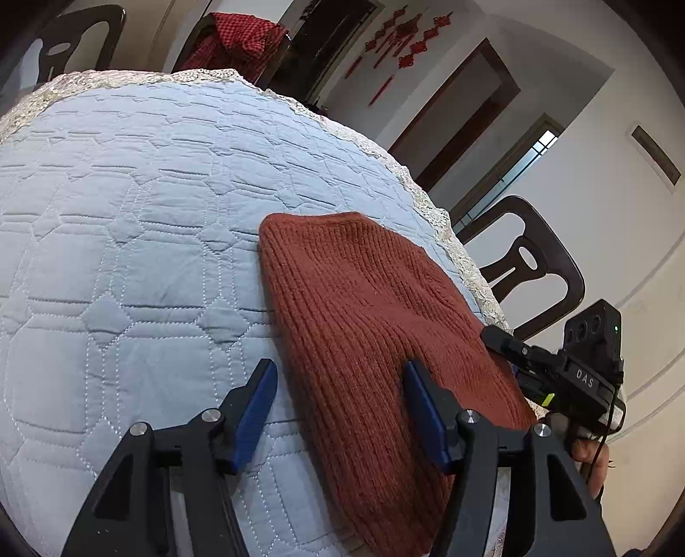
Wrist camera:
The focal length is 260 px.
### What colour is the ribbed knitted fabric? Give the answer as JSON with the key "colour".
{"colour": "rust red"}

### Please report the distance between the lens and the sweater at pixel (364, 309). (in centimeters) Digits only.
13.6

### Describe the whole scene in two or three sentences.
A ribbed knitted piece of fabric lies on a quilted cover with a lacy edge, with gripper jaws in the foreground. At the right, a hand holds another gripper device near the fabric. Chairs stand around the edge, and decorations hang on the wall behind.

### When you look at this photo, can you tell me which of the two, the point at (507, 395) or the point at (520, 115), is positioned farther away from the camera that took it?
point at (520, 115)

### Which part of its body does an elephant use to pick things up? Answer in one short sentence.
An elephant picks things up with its trunk.

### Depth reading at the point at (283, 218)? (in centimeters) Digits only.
16.4

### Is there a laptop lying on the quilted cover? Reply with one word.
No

